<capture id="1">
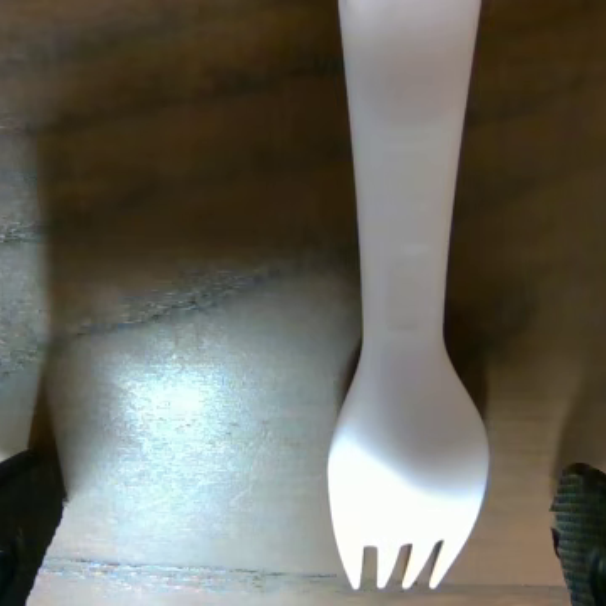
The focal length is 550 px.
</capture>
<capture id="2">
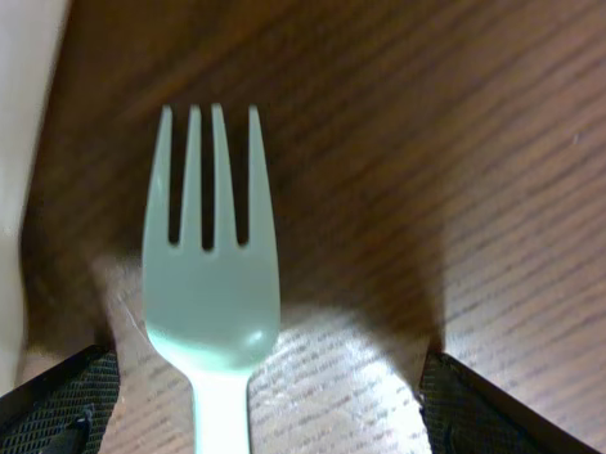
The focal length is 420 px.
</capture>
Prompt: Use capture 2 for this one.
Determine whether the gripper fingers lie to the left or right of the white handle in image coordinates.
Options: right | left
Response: right

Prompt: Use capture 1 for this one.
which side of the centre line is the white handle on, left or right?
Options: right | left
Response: right

